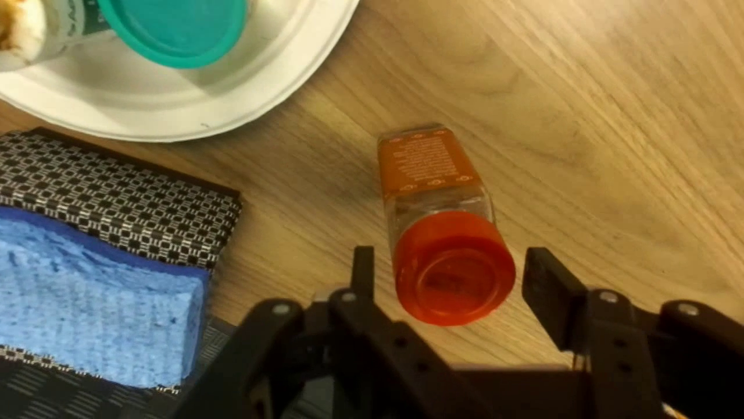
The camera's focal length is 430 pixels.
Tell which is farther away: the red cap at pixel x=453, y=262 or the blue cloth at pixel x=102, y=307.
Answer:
blue cloth
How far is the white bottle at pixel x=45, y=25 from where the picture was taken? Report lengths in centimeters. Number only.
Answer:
13.5
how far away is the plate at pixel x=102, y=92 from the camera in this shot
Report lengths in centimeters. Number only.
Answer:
20.0
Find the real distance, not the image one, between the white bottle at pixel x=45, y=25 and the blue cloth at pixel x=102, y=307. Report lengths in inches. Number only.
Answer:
4.4
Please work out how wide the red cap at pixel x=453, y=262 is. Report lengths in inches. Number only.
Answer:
1.6
